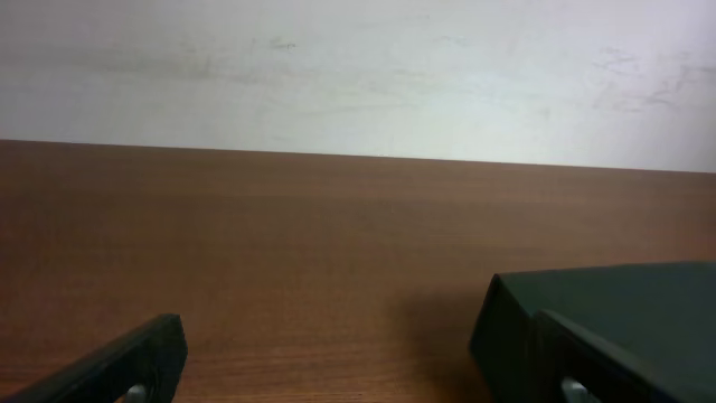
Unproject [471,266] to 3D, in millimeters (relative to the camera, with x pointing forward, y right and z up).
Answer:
(402, 124, -71)

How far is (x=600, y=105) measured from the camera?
635mm

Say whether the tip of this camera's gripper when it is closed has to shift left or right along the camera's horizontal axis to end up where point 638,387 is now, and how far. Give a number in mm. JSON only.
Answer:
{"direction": "right", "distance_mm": 47}

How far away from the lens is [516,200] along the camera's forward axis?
21.65 inches

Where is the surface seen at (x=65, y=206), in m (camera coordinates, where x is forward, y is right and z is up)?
(0.423, -0.346, -0.005)

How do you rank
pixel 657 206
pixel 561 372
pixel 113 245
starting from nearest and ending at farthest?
1. pixel 561 372
2. pixel 113 245
3. pixel 657 206

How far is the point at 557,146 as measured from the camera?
0.668 meters

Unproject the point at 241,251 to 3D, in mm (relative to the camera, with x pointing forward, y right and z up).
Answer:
(386, -126, -52)

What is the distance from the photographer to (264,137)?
1.979 ft

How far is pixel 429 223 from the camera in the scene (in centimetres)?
47.2

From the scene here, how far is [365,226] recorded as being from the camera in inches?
17.72

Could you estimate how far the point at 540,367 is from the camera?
0.293 feet

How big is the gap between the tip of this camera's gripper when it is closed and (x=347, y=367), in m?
0.206

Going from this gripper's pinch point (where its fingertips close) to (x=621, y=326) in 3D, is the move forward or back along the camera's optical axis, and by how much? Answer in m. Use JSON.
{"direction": "forward", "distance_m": 0.135}

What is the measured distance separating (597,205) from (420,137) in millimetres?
300

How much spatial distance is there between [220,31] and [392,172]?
0.328 meters

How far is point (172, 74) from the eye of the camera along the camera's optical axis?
0.541 meters

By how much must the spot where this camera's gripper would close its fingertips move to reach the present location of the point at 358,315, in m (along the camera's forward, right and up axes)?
(0.231, 0.000, -0.067)

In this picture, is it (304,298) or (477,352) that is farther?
(304,298)

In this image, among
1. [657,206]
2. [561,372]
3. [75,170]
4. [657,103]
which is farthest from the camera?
[657,103]

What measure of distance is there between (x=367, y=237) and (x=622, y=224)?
378 mm

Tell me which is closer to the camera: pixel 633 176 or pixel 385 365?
pixel 385 365

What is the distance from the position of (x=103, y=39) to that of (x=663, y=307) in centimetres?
70.0

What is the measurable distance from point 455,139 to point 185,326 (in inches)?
20.16

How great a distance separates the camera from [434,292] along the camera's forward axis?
360mm

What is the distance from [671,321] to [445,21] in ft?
1.542

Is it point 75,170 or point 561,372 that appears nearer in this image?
point 561,372
